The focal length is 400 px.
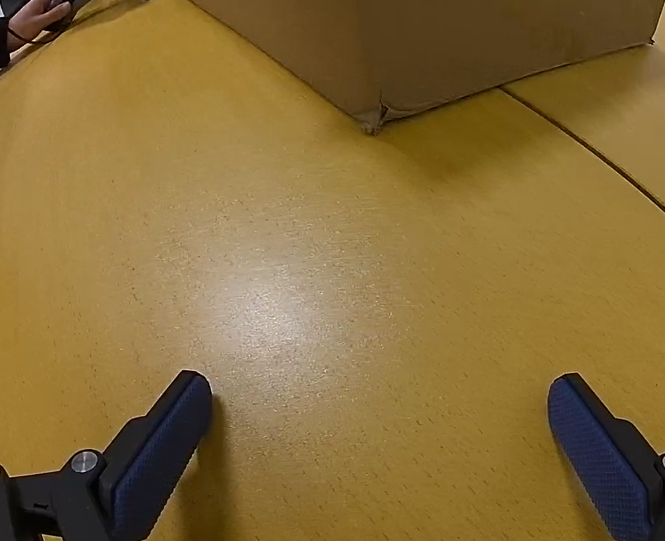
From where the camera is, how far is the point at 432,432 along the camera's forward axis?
112 millimetres

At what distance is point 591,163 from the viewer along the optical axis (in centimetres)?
17.4

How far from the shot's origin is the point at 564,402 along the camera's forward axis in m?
0.10

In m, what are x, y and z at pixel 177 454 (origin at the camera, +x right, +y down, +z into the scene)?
(-0.041, 0.047, 0.091)

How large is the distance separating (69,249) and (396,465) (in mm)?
174

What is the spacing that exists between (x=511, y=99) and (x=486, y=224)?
10.8 cm

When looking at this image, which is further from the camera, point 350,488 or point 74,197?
point 74,197

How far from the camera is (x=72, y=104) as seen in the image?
0.873 ft

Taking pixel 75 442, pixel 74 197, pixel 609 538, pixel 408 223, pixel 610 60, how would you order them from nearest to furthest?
pixel 609 538, pixel 75 442, pixel 408 223, pixel 74 197, pixel 610 60

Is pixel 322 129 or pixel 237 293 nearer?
pixel 237 293

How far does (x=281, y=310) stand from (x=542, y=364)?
0.300 ft

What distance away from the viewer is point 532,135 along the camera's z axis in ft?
0.62

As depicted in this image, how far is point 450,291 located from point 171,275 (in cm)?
10.8

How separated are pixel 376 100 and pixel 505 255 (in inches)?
3.71

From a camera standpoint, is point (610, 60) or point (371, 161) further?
point (610, 60)

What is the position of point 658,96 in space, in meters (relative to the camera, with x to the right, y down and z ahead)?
(0.246, -0.134, 0.213)

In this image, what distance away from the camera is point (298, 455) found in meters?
0.11

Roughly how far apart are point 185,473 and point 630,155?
25.6 centimetres

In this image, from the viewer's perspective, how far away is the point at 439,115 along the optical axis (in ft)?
0.67

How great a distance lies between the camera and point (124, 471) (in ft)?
0.23

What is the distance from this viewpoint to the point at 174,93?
244mm

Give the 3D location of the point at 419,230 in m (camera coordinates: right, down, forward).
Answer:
(0.034, -0.016, 0.157)

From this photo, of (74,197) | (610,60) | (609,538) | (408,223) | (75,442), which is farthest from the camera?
(610,60)
